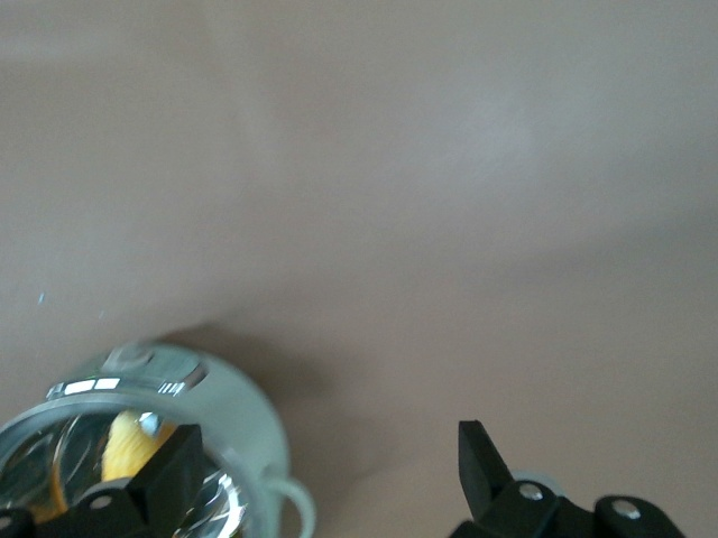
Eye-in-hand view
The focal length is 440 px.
distance camera to the spot at pixel (600, 141) = 44.1 cm
estimated depth of the corn located at (122, 444) = 33.6 cm
measured depth of the pot located at (231, 408) = 37.4 cm
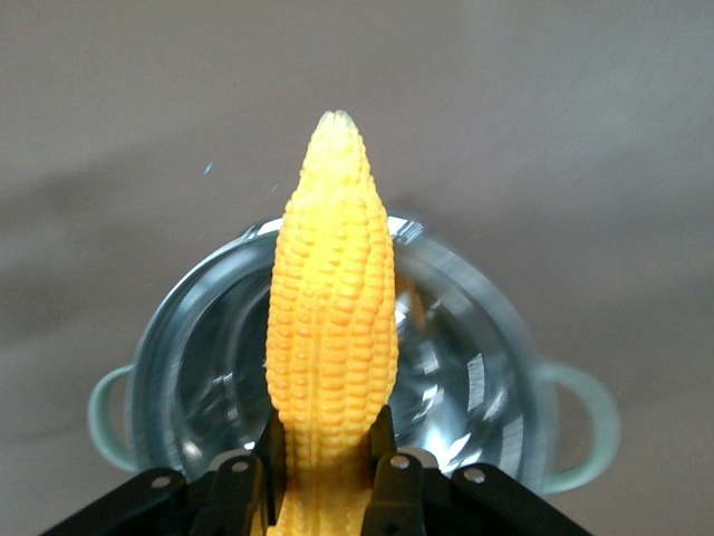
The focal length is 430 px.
distance camera to the spot at pixel (476, 452) = 25.4 cm
estimated depth of the spot at pixel (229, 44) = 36.0 cm
measured depth of the spot at pixel (81, 332) = 40.0 cm
